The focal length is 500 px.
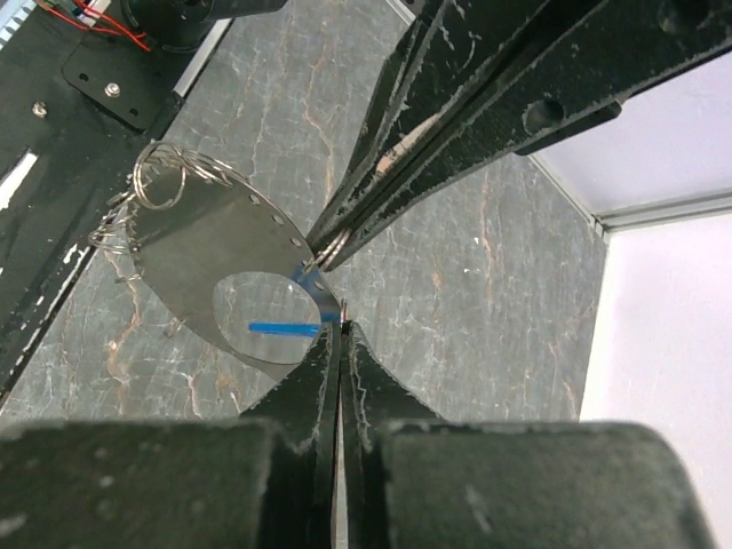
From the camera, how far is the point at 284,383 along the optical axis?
95mm

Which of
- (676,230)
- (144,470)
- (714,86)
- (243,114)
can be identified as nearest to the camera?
(144,470)

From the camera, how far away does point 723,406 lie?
2.189 ft

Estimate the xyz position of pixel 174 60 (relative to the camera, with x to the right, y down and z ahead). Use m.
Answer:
(-0.159, -0.178, 0.402)

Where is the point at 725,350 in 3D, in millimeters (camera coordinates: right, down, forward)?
(496, 105, 698)

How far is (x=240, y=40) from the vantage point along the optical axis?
453 mm

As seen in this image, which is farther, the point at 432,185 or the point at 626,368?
the point at 626,368

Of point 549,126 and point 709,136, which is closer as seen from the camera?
point 549,126

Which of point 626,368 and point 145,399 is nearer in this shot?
point 145,399

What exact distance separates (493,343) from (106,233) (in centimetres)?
47.4

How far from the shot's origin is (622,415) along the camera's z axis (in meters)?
0.752

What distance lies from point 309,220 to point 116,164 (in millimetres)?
179

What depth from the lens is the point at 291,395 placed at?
0.090 metres

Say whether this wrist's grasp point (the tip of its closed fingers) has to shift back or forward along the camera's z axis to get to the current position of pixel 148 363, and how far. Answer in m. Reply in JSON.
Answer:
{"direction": "forward", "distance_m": 0.223}

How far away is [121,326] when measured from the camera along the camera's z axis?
1.192 ft

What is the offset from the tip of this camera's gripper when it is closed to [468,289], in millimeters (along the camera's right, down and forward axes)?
(135, 2, 475)

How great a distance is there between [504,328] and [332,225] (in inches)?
21.93

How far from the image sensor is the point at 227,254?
16.5 centimetres

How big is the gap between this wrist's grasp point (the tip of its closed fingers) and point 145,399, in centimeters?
28.2

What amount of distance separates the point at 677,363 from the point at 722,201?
0.873 feet

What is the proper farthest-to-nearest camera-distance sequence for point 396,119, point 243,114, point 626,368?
point 626,368
point 243,114
point 396,119

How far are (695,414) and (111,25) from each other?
812 millimetres

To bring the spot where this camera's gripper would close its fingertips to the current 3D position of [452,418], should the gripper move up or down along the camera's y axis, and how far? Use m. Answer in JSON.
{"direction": "down", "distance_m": 0.149}

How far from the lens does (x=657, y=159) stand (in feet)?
2.537

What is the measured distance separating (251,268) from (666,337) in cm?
77.9

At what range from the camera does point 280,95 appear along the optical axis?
47.5cm

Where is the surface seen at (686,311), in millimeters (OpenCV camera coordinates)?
(483, 56, 761)
